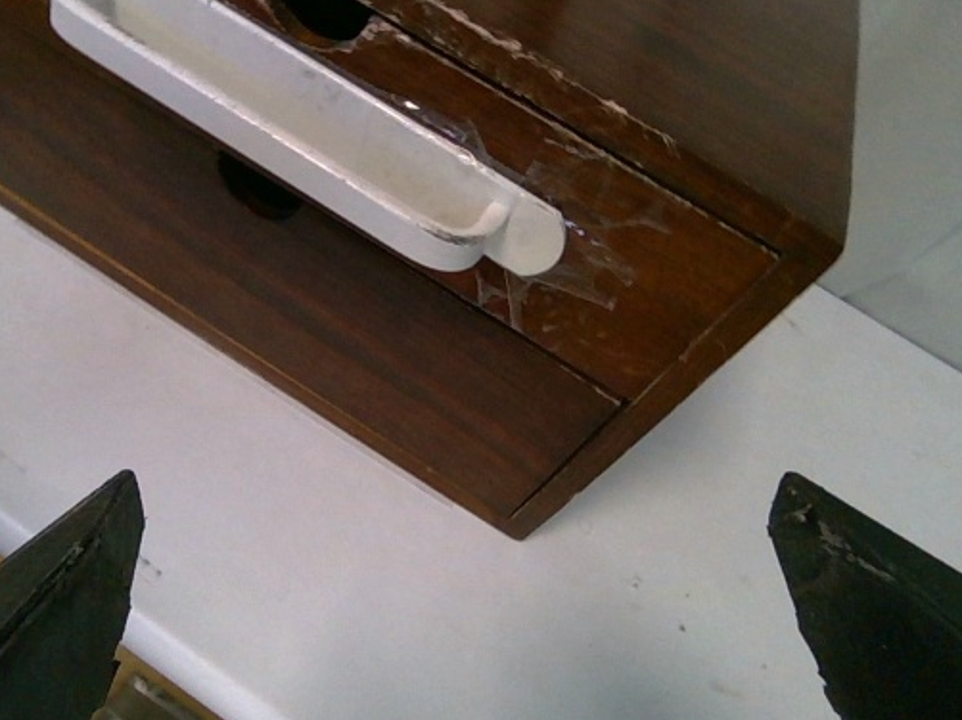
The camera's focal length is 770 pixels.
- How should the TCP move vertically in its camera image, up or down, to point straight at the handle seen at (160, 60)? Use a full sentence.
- Seen from the hand camera, aiming at the handle calls for a shift up.
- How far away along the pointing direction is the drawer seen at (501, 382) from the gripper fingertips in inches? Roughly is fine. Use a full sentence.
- Projected onto the approach axis, the distance from the fingertips to the drawer comes to 7 inches.
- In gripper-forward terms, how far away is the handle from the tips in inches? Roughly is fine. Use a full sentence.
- Depth-wise, along the approach, the handle lies in front of the fingers by 7 inches.
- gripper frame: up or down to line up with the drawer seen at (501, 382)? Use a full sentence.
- To aim directly at the drawer seen at (501, 382), the end effector must shift, in its own frame, down.
